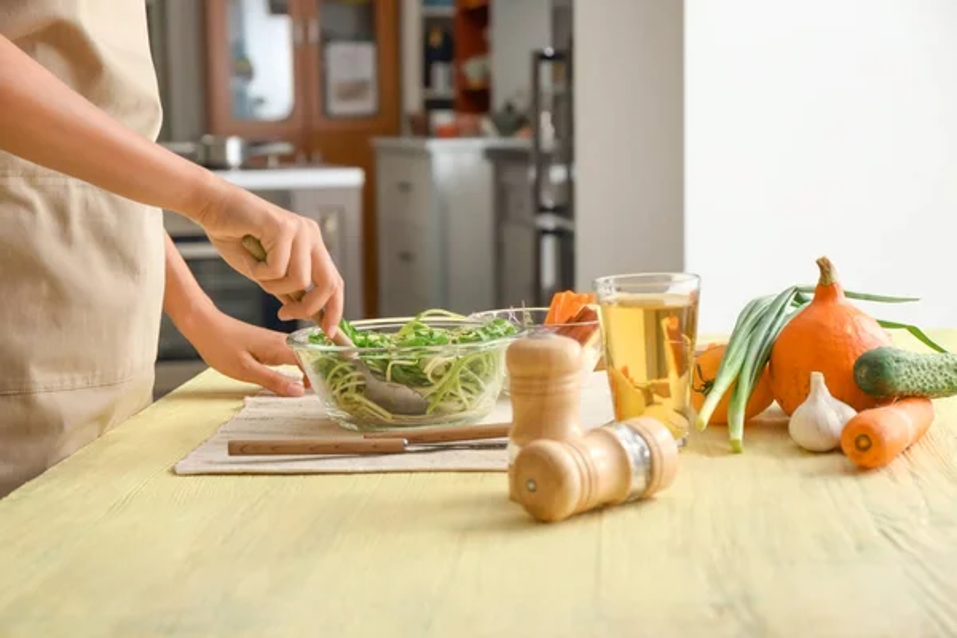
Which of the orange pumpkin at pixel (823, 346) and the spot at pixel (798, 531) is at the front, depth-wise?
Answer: spot at pixel (798, 531)
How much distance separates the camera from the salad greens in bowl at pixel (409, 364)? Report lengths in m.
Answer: 2.02
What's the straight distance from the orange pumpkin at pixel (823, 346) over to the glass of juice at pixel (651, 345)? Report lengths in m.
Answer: 0.18
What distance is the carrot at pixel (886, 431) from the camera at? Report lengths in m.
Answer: 1.86
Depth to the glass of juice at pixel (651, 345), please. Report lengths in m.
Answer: 1.93
